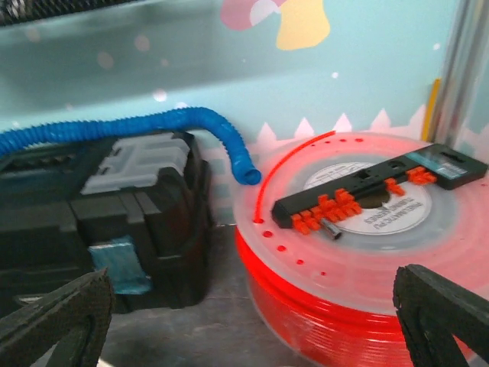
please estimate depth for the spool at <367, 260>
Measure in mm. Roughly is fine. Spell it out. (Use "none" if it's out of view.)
Two hundred seventy-six millimetres.
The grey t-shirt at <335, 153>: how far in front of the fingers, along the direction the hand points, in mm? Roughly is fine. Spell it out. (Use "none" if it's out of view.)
none
